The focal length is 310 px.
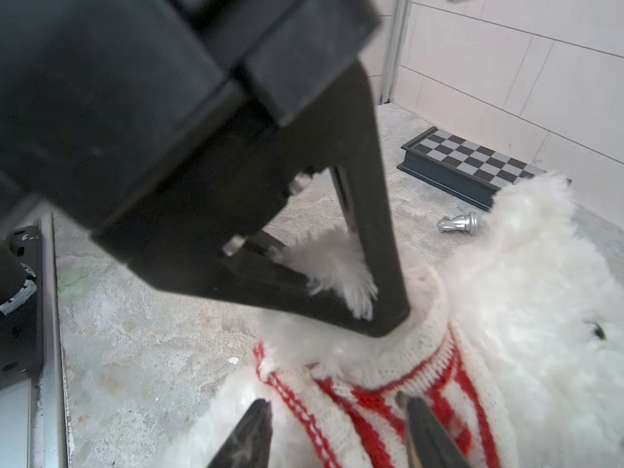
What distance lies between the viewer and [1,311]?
313 mm

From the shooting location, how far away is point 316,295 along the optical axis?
0.094 metres

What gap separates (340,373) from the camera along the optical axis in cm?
10.6

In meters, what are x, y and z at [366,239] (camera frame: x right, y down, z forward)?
(0.016, 0.002, 0.089)

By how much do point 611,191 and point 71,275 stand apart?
0.776 metres

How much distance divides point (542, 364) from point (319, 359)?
9.7cm

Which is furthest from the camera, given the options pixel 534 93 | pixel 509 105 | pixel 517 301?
pixel 509 105

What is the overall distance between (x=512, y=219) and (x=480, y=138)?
0.597m

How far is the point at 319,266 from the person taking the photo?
98mm

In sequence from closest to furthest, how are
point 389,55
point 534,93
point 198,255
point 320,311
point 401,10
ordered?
point 198,255 → point 320,311 → point 534,93 → point 401,10 → point 389,55

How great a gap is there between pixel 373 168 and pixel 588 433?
0.135 meters

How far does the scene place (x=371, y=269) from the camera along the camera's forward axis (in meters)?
0.095

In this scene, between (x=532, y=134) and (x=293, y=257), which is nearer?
(x=293, y=257)

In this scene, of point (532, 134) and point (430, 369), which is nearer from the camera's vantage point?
point (430, 369)

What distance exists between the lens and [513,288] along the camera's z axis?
0.141m

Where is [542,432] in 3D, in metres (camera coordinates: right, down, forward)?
(0.095, 0.076, 0.121)

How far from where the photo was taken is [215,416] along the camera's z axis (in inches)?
5.01

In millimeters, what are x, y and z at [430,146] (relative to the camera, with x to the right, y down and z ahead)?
(210, -142, 542)

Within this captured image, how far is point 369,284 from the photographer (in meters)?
0.097

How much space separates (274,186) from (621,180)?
644 millimetres

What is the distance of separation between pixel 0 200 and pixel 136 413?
0.289 m

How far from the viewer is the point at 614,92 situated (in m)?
0.450
